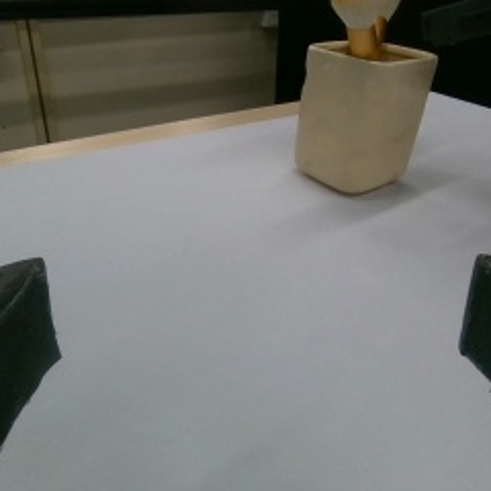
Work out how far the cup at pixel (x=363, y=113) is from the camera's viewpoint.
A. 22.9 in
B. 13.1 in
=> B
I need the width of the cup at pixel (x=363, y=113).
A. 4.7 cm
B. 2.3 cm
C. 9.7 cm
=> C
